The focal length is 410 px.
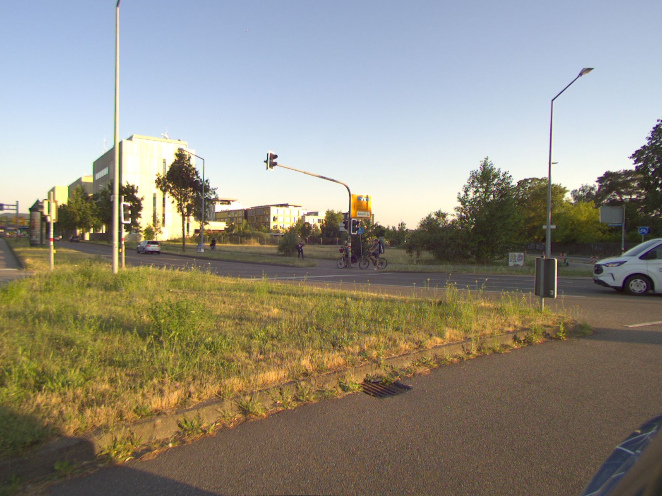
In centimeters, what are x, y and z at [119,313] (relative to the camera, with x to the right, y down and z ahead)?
(-357, 107, 668)

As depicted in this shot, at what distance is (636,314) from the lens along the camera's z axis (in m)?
9.56

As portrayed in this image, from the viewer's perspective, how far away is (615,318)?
895cm

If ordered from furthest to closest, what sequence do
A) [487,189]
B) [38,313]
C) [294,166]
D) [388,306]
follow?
[487,189]
[294,166]
[388,306]
[38,313]

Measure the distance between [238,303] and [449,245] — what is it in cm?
2712

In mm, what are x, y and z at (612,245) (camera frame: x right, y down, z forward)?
(40075, -390, 62154)

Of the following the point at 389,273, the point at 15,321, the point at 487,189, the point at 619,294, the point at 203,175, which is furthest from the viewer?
the point at 203,175

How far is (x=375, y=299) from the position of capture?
29.7 ft

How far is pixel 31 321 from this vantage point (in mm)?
5566

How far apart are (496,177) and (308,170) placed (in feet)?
53.3

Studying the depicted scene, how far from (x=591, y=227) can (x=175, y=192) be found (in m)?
63.0

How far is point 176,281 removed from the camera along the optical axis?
1157 cm

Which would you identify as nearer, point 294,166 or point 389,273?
point 389,273

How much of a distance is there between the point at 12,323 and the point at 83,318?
0.93 m

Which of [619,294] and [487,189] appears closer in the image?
[619,294]

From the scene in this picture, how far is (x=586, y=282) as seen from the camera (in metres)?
18.3

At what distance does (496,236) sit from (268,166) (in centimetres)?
1846

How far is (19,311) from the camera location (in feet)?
21.4

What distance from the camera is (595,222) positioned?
67.6 meters

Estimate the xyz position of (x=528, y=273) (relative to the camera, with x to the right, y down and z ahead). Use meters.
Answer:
(10.10, 1.28, 22.05)

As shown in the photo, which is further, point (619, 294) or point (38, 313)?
point (619, 294)

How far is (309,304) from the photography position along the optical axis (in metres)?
8.07

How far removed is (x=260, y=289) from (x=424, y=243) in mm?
24132
